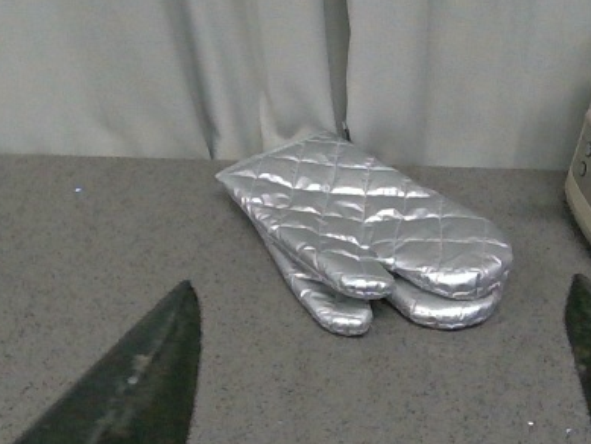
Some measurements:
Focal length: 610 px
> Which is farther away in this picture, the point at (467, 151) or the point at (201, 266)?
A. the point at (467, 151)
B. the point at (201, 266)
A
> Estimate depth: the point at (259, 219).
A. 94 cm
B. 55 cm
B
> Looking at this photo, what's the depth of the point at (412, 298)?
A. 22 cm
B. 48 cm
B
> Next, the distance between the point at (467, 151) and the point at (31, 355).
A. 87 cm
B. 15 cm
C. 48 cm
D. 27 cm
C
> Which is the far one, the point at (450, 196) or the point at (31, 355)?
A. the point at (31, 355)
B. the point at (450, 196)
B
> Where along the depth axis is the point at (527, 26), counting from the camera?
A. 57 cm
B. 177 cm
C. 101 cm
A
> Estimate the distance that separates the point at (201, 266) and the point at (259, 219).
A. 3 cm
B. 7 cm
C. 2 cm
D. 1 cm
B
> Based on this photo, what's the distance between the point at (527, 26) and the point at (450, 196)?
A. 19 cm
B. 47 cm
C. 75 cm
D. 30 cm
A
